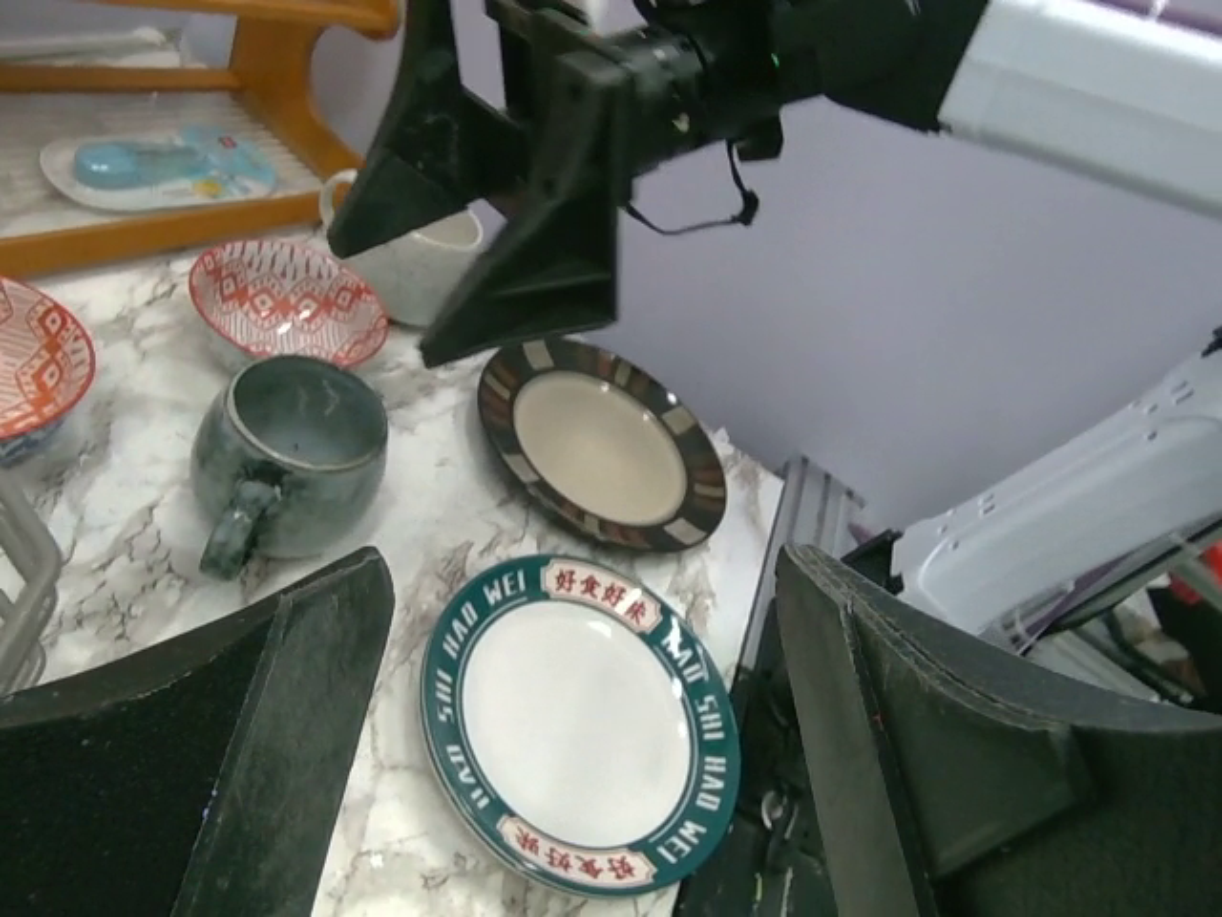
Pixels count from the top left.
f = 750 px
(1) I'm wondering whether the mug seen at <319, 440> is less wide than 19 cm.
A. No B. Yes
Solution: B. Yes
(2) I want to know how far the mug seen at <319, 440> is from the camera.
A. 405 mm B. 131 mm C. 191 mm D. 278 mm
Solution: A. 405 mm
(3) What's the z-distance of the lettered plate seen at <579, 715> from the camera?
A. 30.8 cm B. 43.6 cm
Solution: B. 43.6 cm
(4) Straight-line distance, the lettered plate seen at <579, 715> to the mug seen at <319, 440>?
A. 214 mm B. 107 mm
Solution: A. 214 mm
